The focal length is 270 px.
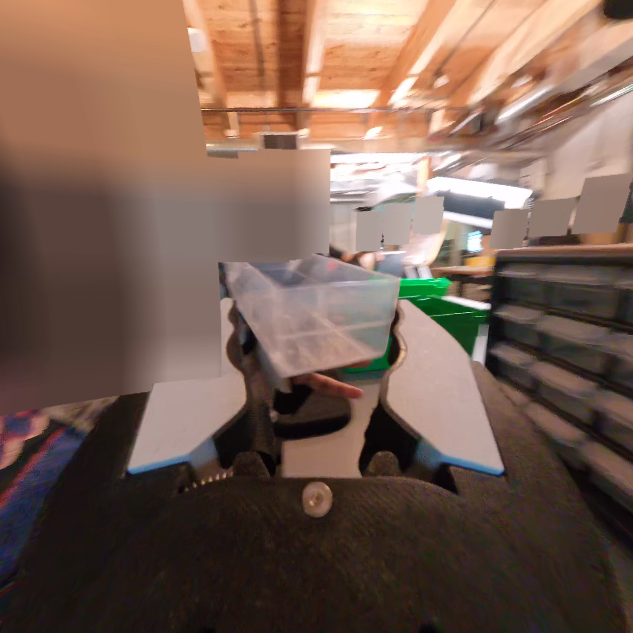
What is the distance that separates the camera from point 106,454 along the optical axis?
2.38 inches

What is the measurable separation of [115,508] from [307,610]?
40 mm

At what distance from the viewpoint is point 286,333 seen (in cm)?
10.9

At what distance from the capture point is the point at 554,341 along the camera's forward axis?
0.828ft

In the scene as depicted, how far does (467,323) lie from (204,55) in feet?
12.725

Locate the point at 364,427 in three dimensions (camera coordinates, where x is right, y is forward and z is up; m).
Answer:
(0.062, 0.343, -0.144)

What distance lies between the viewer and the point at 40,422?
0.194 meters

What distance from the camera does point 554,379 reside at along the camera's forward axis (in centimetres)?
24.3

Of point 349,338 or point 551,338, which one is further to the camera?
point 551,338

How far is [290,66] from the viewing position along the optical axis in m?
3.537

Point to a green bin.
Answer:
[445,308]

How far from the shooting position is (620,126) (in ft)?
12.325

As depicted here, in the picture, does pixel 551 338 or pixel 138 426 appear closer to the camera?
pixel 138 426

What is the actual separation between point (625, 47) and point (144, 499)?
176.11 inches

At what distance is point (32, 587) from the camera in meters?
0.042

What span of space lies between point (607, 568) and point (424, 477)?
3.1 centimetres

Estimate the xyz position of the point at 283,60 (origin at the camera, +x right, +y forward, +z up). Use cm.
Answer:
(-43.2, 342.7, 329.9)

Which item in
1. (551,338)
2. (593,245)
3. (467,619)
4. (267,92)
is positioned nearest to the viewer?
(467,619)
